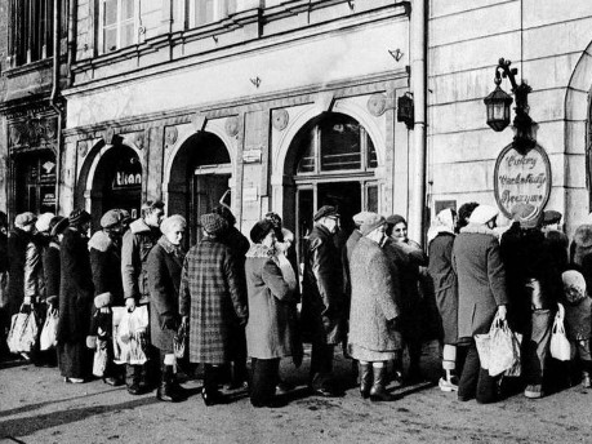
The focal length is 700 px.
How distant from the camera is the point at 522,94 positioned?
905cm

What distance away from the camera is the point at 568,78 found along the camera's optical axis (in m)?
8.73

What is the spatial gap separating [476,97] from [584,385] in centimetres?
445

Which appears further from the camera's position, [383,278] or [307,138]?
[307,138]

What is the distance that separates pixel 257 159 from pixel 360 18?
299 centimetres

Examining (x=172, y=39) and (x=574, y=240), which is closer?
(x=574, y=240)

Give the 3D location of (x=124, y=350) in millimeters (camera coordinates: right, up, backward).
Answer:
(-1605, -1205, -6732)

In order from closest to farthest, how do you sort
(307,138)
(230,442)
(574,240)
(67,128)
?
1. (230,442)
2. (574,240)
3. (307,138)
4. (67,128)

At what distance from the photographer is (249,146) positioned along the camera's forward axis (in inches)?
480

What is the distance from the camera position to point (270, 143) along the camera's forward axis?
11881 mm

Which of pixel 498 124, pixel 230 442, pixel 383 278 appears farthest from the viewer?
pixel 498 124

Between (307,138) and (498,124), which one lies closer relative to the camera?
(498,124)

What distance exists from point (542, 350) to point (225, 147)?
8.39 metres

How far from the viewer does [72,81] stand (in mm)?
15917

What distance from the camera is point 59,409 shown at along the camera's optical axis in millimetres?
6328

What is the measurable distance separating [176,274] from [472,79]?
5.25 meters

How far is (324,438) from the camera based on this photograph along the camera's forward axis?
520 cm

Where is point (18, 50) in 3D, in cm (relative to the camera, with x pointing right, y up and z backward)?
(-667, 413, -1747)

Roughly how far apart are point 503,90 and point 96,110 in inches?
370

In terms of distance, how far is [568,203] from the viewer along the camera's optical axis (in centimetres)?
877

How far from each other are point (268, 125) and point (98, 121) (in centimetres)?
502

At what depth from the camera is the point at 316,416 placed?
584cm

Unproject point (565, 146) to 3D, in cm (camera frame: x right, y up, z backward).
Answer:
(343, 96, -876)
